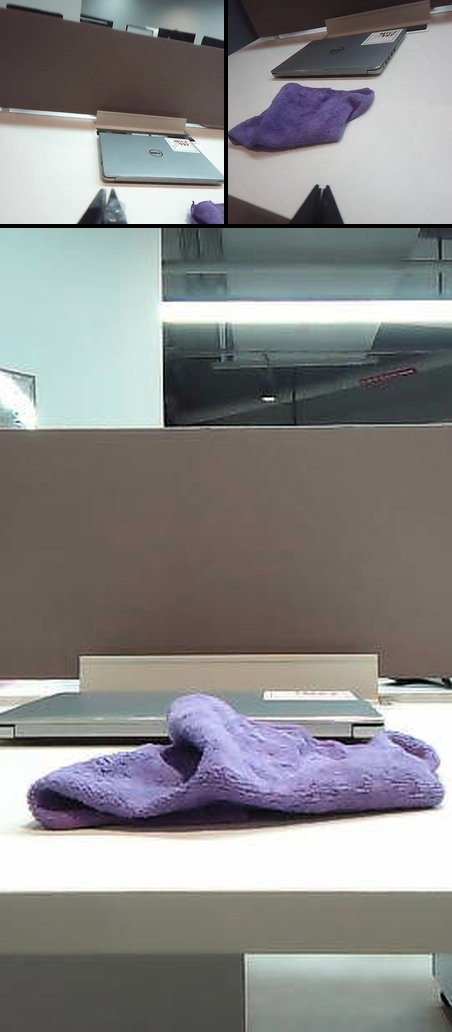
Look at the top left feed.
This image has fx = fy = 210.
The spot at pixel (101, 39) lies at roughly seventy-one centimetres from the camera.
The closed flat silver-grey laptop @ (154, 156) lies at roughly fifty-nine centimetres from the camera.
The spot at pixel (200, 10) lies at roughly three hundred eighty-seven centimetres from the camera.
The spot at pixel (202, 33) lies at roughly three hundred ninety-nine centimetres from the camera.
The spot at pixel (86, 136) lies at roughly seventy centimetres from the camera.
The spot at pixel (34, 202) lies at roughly forty-two centimetres from the camera.
